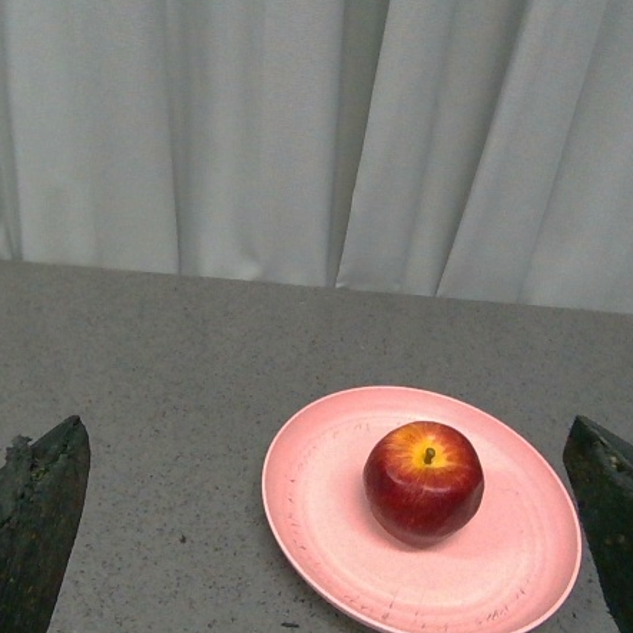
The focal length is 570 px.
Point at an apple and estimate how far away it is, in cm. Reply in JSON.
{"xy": [423, 471], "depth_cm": 37.6}
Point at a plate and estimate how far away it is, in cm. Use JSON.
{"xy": [480, 587], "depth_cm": 38.2}
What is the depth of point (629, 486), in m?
0.08
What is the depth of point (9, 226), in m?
0.75
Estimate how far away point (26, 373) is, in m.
0.56
